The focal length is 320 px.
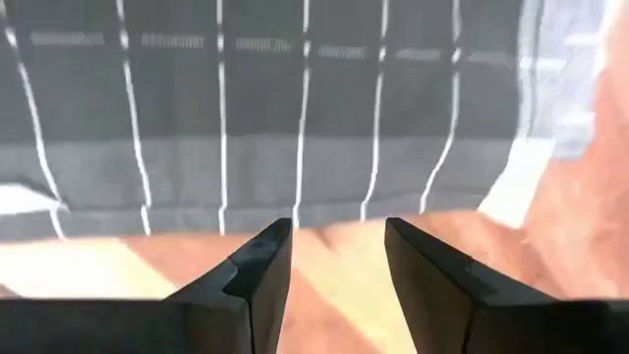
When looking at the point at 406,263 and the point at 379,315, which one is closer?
the point at 406,263

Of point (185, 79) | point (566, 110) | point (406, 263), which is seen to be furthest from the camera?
point (566, 110)

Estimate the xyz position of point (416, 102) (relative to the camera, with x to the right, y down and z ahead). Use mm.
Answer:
(47, -33, 145)

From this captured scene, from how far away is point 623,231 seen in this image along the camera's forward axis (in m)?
0.192

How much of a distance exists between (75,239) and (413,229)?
0.133 m

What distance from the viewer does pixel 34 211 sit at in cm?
12.5

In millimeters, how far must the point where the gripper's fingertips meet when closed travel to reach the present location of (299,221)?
43

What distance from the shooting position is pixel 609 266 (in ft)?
0.650

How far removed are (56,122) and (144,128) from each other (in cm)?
3.1

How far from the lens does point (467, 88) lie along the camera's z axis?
5.79 inches

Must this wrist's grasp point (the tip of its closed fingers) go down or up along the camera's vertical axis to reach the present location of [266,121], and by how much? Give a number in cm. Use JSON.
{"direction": "up", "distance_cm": 4.2}

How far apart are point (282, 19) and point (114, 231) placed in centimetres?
11.1

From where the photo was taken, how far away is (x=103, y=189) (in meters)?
0.128

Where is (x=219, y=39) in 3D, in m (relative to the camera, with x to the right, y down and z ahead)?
(-0.036, -0.052, 0.122)

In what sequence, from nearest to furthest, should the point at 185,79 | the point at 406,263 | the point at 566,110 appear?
the point at 406,263 < the point at 185,79 < the point at 566,110

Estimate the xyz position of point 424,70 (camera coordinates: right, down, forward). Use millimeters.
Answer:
(49, -47, 141)

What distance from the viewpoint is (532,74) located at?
152 mm

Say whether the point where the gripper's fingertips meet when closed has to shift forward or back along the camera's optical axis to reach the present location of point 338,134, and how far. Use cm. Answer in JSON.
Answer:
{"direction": "forward", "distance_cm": 3.2}

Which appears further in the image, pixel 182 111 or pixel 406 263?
pixel 182 111

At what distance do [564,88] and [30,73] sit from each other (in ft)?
0.755

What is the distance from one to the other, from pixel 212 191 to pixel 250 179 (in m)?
0.017

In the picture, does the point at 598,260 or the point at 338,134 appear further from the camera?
the point at 598,260

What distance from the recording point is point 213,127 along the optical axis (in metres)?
0.130

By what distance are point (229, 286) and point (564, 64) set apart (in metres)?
0.183

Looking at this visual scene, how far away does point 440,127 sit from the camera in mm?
150

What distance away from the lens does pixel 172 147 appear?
0.424ft

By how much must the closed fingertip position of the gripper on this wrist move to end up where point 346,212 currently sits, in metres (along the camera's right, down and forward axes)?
(0.006, -0.001, 0.043)
